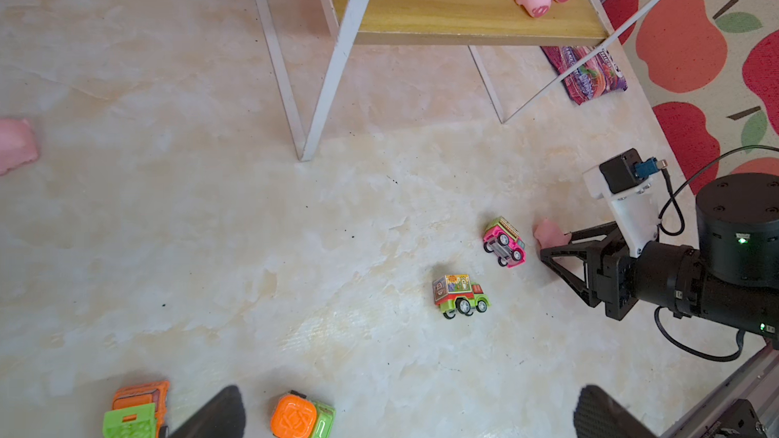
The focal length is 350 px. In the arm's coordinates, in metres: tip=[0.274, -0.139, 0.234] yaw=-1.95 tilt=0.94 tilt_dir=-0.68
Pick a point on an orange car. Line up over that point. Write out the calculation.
Orange car: at (300, 420)
Where the gripper would land: (305, 380)
Offset right in the picture ≈ -0.005 m
Offset up in the picture ≈ -0.022 m
Picture right, in the arm's axes = (cos(yaw), sin(yaw)) = (cos(-1.95), sin(-1.95)) = (-0.370, -0.929)
Picture up, in the arm's axes = (-sin(yaw), cos(yaw)) = (0.929, -0.370)
Move = offset right * picture right + offset up * picture up = -0.005 * (-0.370, -0.929) + (-0.022) * (0.929, -0.370) = (-0.019, 0.013) m
Target = tip + move = (0.274, -0.139) + (-0.019, 0.013) = (0.255, -0.126) m
Length of the move = sqrt((-0.019)^2 + 0.013^2) = 0.023 m
Already lined up (within 0.02 m)? 0.023 >= 0.02, so no
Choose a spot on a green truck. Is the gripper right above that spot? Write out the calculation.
Green truck: at (133, 422)
Where the gripper would land: (305, 380)
Offset right in the picture ≈ -0.103 m
Offset up in the picture ≈ -0.019 m
Picture right, in the arm's axes = (cos(yaw), sin(yaw)) = (cos(-1.95), sin(-1.95)) = (-0.370, -0.929)
Picture up, in the arm's axes = (-sin(yaw), cos(yaw)) = (0.929, -0.370)
Move = offset right * picture right + offset up * picture up = -0.103 * (-0.370, -0.929) + (-0.019) * (0.929, -0.370) = (0.020, 0.103) m
Target = tip + move = (0.274, -0.139) + (0.020, 0.103) = (0.294, -0.036) m
Length of the move = sqrt(0.020^2 + 0.103^2) = 0.105 m
Lined up (within 0.02 m)? 0.105 >= 0.02, so no
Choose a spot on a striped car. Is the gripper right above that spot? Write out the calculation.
Striped car: at (456, 294)
Where the gripper would land: (305, 380)
Offset right in the picture ≈ 0.133 m
Offset up in the picture ≈ 0.069 m
Picture right, in the arm's axes = (cos(yaw), sin(yaw)) = (cos(-1.95), sin(-1.95)) = (-0.370, -0.929)
Picture up, in the arm's axes = (-sin(yaw), cos(yaw)) = (0.929, -0.370)
Move = offset right * picture right + offset up * picture up = 0.133 * (-0.370, -0.929) + 0.069 * (0.929, -0.370) = (0.015, -0.149) m
Target = tip + move = (0.274, -0.139) + (0.015, -0.149) = (0.289, -0.288) m
Length of the move = sqrt(0.015^2 + (-0.149)^2) = 0.150 m
Lined up (within 0.02 m)? 0.150 >= 0.02, so no
